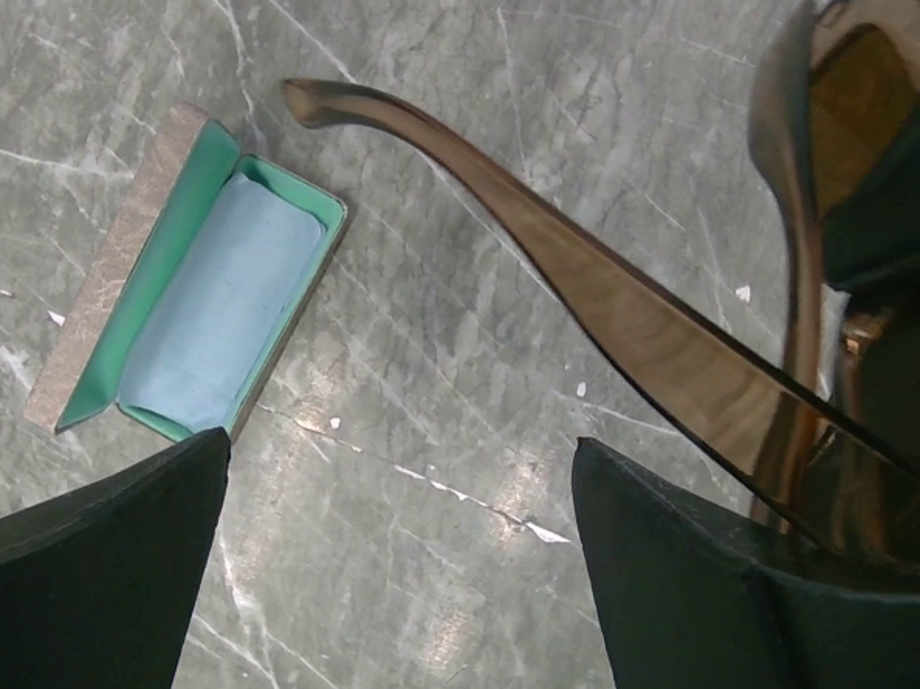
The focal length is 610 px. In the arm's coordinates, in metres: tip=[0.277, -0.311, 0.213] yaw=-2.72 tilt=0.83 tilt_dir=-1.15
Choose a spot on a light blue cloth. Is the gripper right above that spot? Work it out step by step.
Light blue cloth: pixel (223, 308)
Where the gripper would land: (416, 390)
Error right in the picture ≈ -0.107 m
Error up in the picture ≈ 0.045 m
Picture right, in the arm's axes = (cos(yaw), sin(yaw)) = (cos(-2.72), sin(-2.72)) = (-0.912, -0.409)
Picture up, in the arm's axes = (-sin(yaw), cos(yaw)) = (0.409, -0.912)
Move = error right × picture right + error up × picture up = -0.107 × (-0.912, -0.409) + 0.045 × (0.409, -0.912) = (0.116, 0.003) m
New position = tip + move = (0.277, -0.311) + (0.116, 0.003) = (0.393, -0.308) m
Length of the move = √(0.116² + 0.003²) = 0.116 m
Lined up (within 0.02 m)? 0.116 ≥ 0.02, so no
